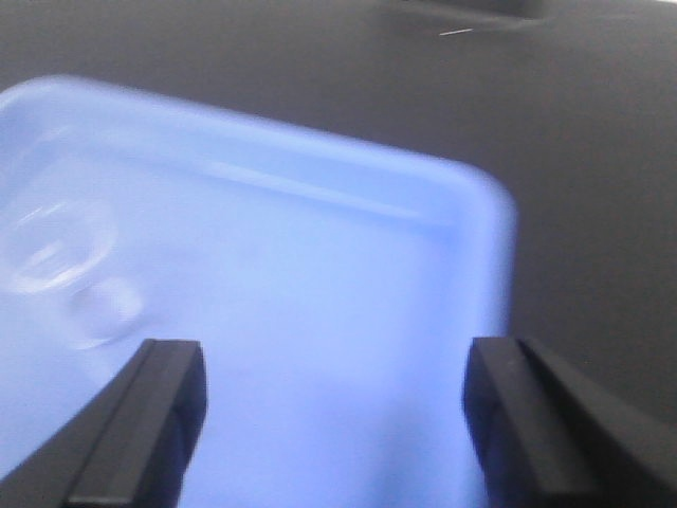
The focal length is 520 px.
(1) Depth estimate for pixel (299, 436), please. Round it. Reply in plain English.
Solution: Pixel (299, 436) has a depth from the camera of 23 cm.
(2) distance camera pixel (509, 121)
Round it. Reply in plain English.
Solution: Measured from the camera, pixel (509, 121) is 38 cm away.
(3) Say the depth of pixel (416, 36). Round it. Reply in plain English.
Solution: The estimated depth of pixel (416, 36) from the camera is 46 cm.
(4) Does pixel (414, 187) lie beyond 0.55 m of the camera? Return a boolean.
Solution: false
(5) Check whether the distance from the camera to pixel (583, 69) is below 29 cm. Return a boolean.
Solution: false
